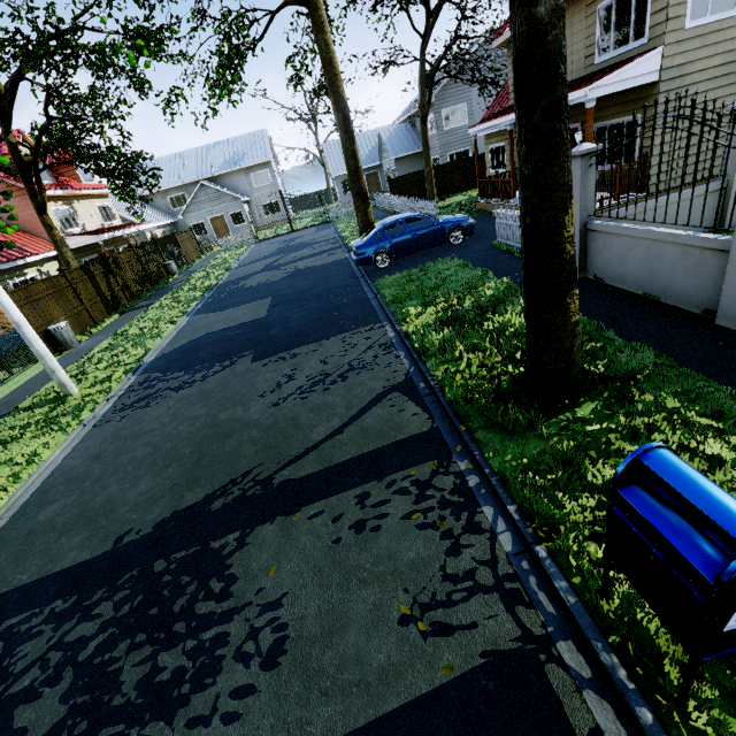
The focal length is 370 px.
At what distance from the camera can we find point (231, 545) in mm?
4082

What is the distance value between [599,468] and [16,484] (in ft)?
28.7

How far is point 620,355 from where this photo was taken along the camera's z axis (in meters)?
5.07

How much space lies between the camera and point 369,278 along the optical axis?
41.4 ft

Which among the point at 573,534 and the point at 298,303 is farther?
the point at 298,303

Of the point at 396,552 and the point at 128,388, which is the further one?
the point at 128,388

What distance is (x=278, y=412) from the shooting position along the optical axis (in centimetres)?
634

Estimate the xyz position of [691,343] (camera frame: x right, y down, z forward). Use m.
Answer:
(4.42, -0.34, 5.02)

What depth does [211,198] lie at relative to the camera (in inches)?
1436

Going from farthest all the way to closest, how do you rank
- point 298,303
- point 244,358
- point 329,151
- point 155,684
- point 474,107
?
point 329,151, point 474,107, point 298,303, point 244,358, point 155,684

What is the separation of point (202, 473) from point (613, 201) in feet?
42.9

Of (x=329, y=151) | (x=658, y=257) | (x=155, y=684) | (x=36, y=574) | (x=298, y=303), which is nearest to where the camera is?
(x=155, y=684)

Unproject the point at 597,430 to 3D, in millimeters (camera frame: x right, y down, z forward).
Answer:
(2596, 709, 4164)

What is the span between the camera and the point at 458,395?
553 cm

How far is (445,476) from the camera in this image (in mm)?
4227

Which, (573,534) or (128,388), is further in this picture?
(128,388)

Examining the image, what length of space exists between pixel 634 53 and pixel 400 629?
14.7m

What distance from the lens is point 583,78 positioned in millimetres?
11234

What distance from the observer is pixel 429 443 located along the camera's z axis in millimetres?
4773

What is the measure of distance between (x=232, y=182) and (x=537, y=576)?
1747 inches

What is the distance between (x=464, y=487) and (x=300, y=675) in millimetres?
2252

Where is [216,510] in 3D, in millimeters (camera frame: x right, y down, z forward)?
(-1899, 1783, 4621)

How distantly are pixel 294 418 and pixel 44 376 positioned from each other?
1032 centimetres
